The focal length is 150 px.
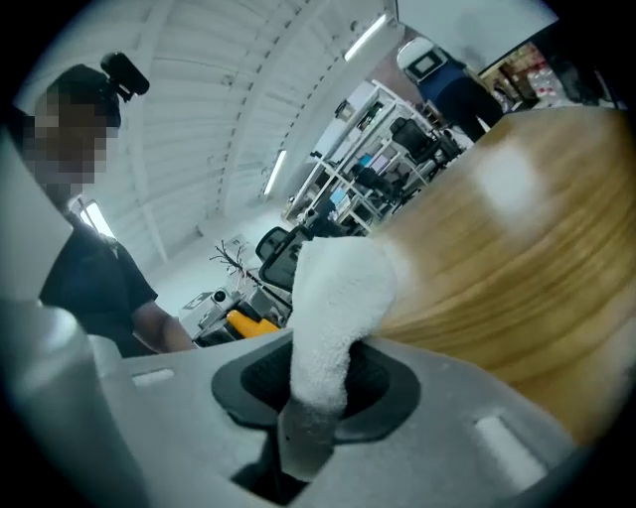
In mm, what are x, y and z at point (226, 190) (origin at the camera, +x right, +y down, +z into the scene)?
(-1850, -1284, 2536)

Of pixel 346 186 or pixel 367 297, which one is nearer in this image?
pixel 367 297

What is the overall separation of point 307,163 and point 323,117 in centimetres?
134.3

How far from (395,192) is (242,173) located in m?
2.84

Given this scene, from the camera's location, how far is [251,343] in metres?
0.07

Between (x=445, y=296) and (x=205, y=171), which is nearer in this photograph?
(x=445, y=296)

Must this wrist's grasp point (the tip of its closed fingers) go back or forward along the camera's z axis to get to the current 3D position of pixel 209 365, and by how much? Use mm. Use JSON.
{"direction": "back", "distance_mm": 54}

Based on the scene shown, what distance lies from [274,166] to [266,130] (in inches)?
29.28

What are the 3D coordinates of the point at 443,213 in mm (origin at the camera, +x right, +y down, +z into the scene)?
(262, -88, 259)

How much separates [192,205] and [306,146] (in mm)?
3000

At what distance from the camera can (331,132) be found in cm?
350.9

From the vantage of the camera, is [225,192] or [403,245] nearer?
[403,245]

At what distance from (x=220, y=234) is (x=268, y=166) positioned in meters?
1.99

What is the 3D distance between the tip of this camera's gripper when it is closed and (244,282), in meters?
1.80

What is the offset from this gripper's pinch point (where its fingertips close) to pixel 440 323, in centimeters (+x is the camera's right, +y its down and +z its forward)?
(15.2, 3.0, 3.5)

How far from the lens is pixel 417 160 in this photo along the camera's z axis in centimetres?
195.2

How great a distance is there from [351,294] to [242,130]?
279.8cm

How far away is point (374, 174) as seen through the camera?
6.451 feet

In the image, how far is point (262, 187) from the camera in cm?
383.3

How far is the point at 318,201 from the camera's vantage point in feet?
11.04

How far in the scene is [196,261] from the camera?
7.804 feet

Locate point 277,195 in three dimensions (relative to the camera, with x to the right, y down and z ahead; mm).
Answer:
(-1308, -1833, 4370)

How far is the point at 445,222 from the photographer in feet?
0.79

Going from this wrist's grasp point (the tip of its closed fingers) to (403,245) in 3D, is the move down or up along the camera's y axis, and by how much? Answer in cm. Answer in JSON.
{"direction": "up", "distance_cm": 7.5}

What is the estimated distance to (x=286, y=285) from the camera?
112.0 cm

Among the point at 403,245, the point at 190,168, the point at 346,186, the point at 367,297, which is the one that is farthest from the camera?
the point at 346,186

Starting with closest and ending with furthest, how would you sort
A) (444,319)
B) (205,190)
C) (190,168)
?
(444,319)
(190,168)
(205,190)
